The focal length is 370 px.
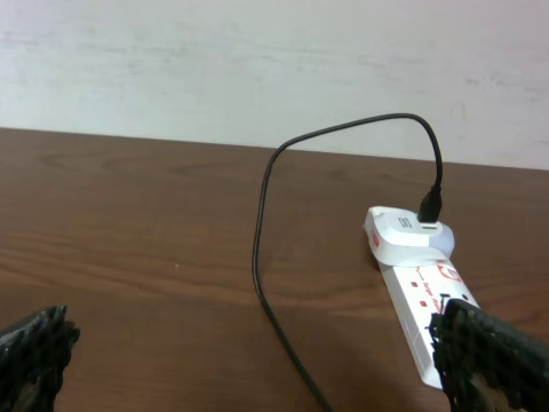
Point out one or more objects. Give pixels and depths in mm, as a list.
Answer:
- charger (260, 230): 409 mm
- white socket (420, 286): 329 mm

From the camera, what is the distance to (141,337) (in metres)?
0.279

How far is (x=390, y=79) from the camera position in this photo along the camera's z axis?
0.565 meters

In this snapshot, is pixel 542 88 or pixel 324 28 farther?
pixel 542 88

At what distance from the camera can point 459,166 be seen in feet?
2.060

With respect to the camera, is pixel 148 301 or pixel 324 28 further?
pixel 324 28

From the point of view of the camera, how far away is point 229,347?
0.922 feet

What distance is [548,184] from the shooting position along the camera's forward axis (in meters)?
0.599

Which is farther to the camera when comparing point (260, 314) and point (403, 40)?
point (403, 40)

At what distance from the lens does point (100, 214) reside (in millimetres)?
412

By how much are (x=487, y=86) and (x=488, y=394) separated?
0.609 metres

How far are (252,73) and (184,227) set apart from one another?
10.85 inches

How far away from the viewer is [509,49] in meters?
0.549

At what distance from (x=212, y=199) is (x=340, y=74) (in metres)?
0.275

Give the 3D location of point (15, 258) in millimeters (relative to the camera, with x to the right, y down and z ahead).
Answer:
(-252, 51, 340)

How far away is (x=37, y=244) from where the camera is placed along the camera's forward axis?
1.175 ft

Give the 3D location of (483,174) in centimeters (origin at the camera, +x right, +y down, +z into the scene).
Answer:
(32.7, -5.0, 60.9)

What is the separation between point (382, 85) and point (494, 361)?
0.552 m
